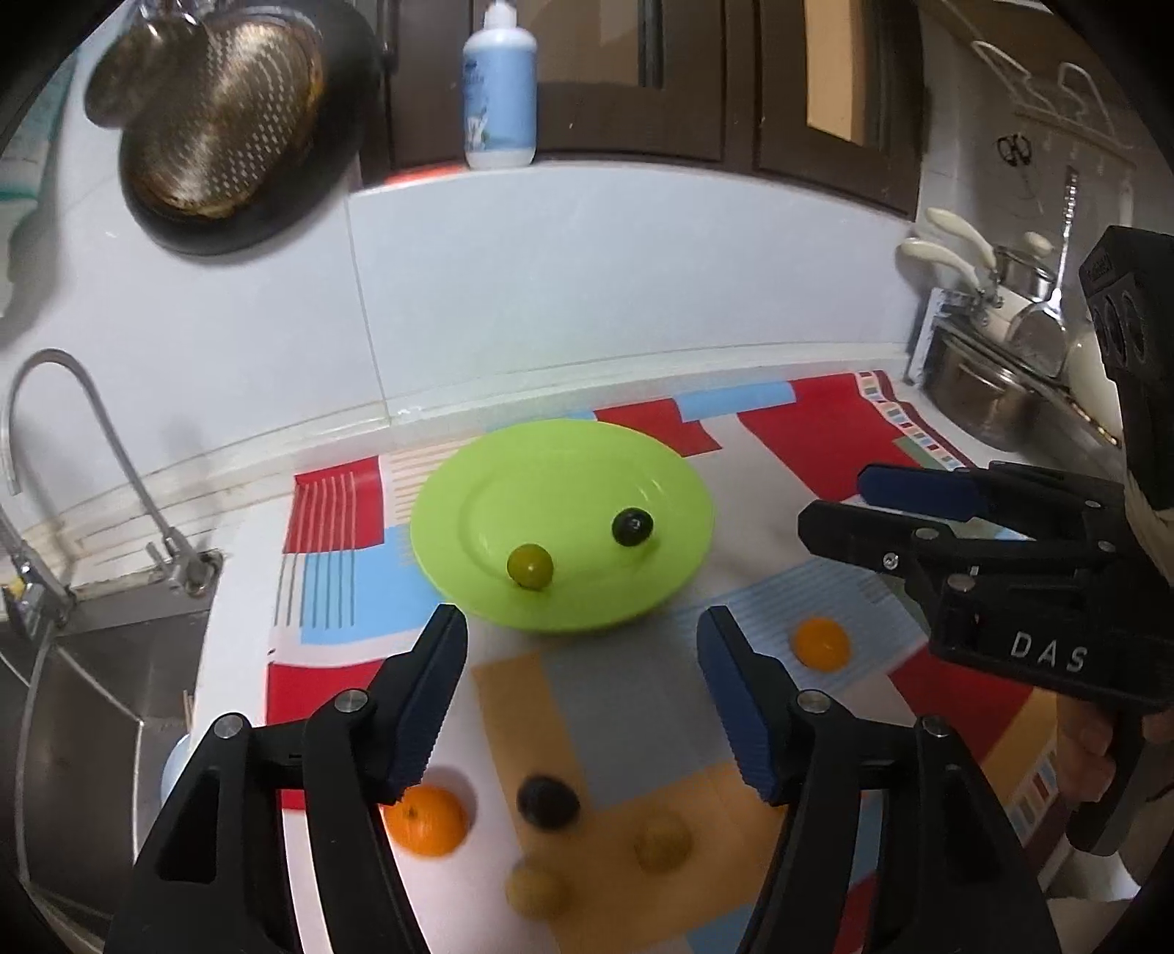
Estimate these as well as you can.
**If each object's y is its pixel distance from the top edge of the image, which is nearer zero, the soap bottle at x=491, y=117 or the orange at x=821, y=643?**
The soap bottle

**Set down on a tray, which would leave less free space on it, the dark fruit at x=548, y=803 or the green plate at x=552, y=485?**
The green plate

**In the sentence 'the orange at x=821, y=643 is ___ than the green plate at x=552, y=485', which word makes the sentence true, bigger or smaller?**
Smaller

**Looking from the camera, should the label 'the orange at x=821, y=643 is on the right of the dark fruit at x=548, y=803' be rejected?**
No

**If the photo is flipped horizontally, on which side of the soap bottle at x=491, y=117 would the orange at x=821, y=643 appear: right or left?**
Left

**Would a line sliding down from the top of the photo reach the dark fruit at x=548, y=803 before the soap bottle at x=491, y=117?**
No

